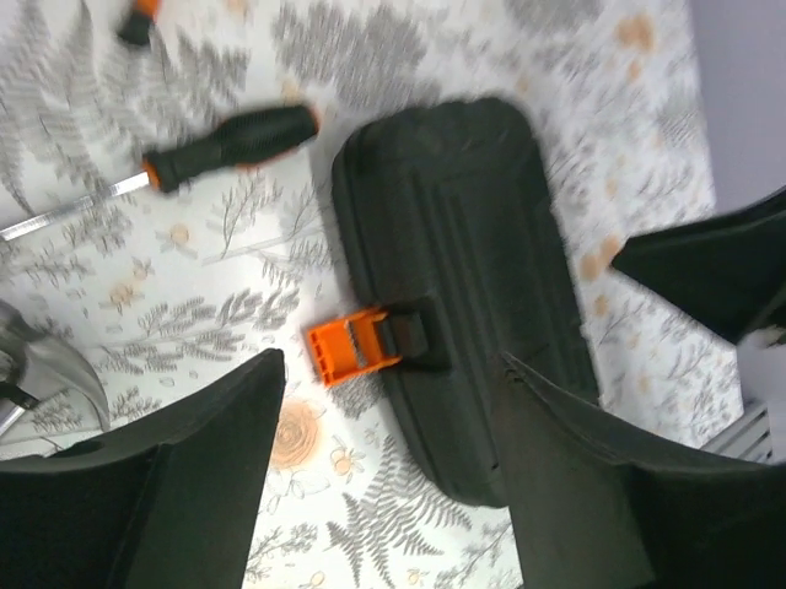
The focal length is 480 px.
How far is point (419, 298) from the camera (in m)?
0.264
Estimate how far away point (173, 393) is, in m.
0.245
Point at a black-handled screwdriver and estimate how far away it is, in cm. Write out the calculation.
Location: (252, 138)
Opposite edges: (150, 150), (164, 193)
Size in pixels = sqrt((164 - 150)**2 + (193 - 150)**2) = 45 px
Physical size ~ 2.1 cm
Distance from the camera = focal length * physical size / size in pixels = 480 * 2.1 / 45 = 22.4 cm
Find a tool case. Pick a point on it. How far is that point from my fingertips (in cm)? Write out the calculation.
Where the fingertips would meet: pixel (383, 361), depth ~ 14.9 cm
Tool case: pixel (451, 239), depth ~ 26.9 cm
Ahead = object depth - fingertip depth = 26.9 - 14.9 = 12.0 cm
Right of the fingertips ~ 3.5 cm
Down from the fingertips ~ -5.3 cm
Distance = sqrt(ahead**2 + right**2 + down**2) = sqrt(12.0**2 + 3.5**2 + (-5.3)**2) = 13.6 cm
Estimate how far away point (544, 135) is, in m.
0.421
